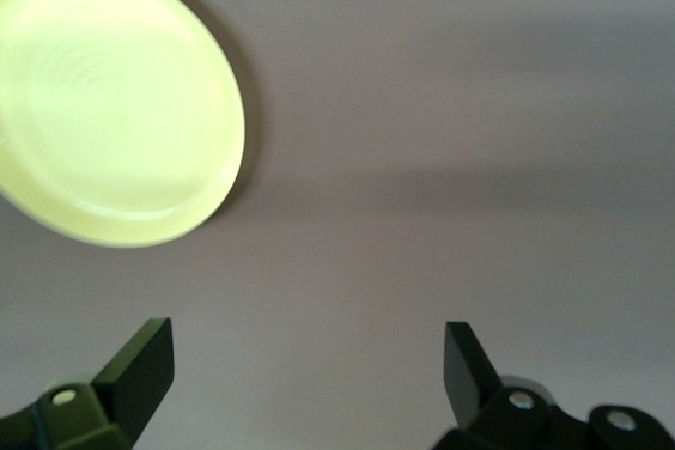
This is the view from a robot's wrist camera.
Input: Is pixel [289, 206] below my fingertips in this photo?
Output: No.
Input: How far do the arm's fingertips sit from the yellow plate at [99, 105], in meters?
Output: The gap from the gripper tips to the yellow plate at [99, 105] is around 0.226 meters.
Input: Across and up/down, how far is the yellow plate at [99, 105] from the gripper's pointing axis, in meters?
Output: The in-plane displacement from the gripper axis to the yellow plate at [99, 105] amounts to 0.148 meters left and 0.082 meters up.
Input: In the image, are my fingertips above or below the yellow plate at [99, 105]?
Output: In the image, the fingertips are below the yellow plate at [99, 105].
